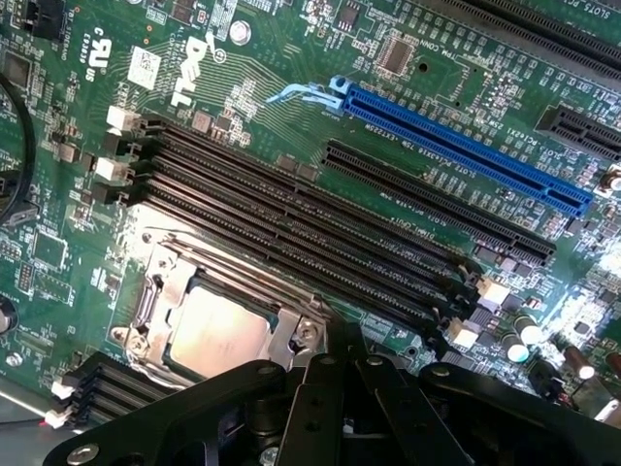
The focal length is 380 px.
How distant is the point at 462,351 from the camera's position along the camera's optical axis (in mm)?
161

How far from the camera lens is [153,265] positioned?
16.8cm

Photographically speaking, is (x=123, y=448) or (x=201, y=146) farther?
(x=201, y=146)

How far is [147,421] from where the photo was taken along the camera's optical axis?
82mm

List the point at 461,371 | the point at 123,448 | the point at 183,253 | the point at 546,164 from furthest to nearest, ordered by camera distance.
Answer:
the point at 183,253 → the point at 546,164 → the point at 461,371 → the point at 123,448

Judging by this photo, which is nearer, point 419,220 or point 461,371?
point 461,371

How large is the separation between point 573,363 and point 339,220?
0.107 metres

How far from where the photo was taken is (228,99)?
146mm

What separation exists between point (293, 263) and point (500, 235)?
79 millimetres

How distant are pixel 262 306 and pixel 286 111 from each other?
8.1cm

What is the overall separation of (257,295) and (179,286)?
0.113ft

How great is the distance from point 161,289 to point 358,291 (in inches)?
3.46

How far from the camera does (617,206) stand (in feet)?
0.441

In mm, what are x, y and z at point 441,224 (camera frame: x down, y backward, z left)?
(-5, -146, -51)

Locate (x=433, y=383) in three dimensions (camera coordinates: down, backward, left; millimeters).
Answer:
(39, -101, -33)

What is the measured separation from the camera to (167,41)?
14.3 centimetres

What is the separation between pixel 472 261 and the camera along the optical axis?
0.482 feet

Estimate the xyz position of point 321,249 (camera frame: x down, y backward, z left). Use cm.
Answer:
(0.5, -15.2, -0.5)

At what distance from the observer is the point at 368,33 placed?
0.432 feet

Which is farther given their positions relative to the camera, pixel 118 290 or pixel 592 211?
pixel 118 290

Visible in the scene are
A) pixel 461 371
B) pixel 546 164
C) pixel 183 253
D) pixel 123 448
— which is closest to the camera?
pixel 123 448

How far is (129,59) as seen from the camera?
148 mm

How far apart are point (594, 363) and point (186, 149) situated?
0.608 ft
